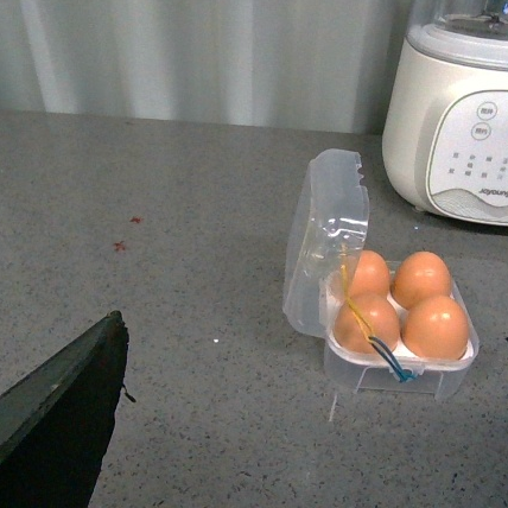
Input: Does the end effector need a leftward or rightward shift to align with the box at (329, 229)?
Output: right
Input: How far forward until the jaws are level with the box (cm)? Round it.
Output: 14
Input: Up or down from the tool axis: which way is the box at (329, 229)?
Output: down
